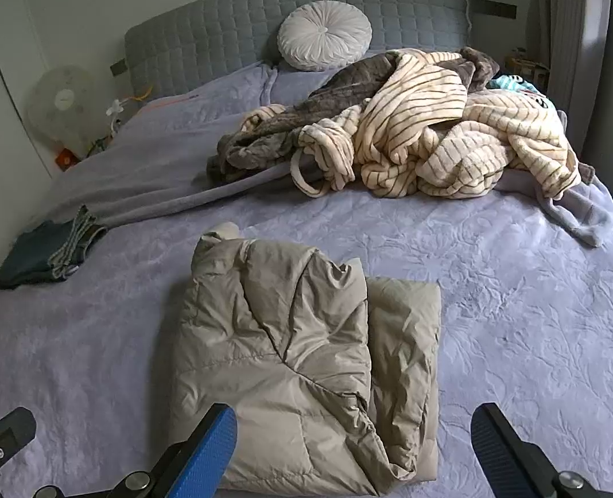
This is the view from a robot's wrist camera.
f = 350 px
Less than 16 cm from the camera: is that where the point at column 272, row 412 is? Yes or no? No
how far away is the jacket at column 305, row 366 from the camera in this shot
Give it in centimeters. ~31.9 cm
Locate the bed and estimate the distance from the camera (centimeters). column 563, row 338, 36.3 cm
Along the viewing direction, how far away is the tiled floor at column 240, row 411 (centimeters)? I can't find the tiled floor in this picture.
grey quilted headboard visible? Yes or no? Yes
